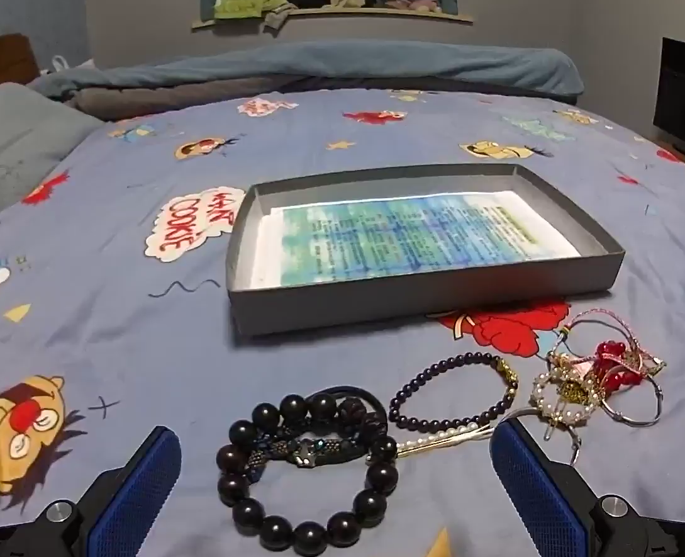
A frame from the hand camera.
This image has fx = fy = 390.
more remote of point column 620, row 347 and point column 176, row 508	point column 620, row 347
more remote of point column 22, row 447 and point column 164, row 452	point column 22, row 447
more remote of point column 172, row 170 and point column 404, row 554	point column 172, row 170
